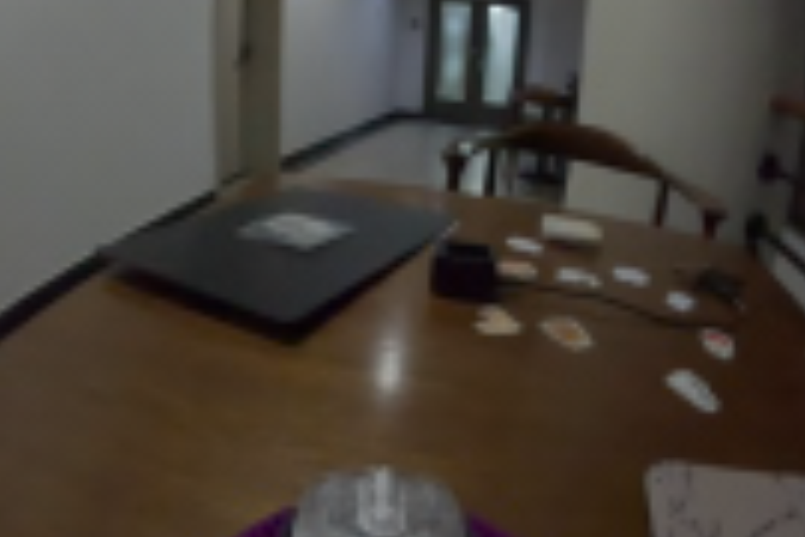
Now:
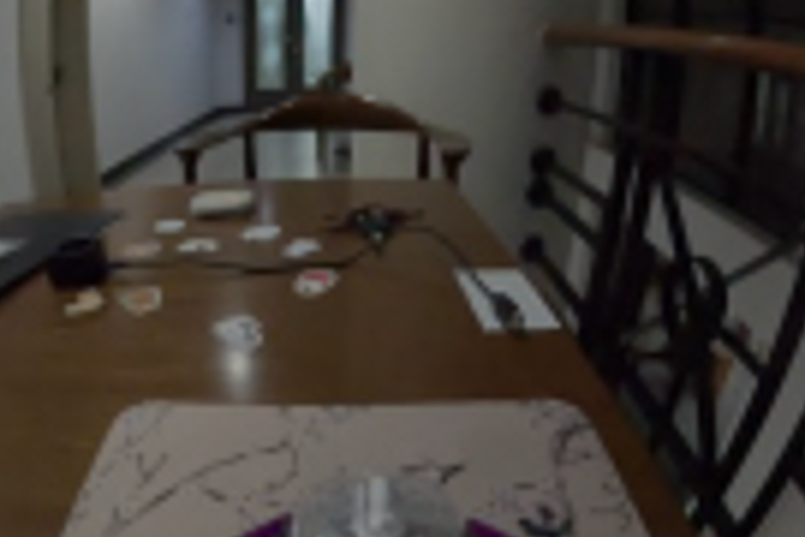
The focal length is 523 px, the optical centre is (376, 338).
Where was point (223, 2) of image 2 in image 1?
[409, 7]
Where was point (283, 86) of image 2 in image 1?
[463, 99]
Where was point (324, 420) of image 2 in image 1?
out of view
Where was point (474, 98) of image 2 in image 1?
[703, 152]
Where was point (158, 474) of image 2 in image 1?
out of view
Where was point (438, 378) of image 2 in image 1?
out of view
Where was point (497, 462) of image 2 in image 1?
out of view
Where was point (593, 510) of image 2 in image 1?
out of view
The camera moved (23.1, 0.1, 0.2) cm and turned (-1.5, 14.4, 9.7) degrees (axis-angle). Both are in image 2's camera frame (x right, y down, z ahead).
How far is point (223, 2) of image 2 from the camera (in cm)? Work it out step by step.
In image 1: (409, 7)
Lens distortion: too large to triangulate
Depth by eye: about 551.3 cm
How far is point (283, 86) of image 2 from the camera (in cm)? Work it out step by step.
In image 1: (463, 99)
Lens distortion: too large to triangulate
Depth by eye: about 617.3 cm
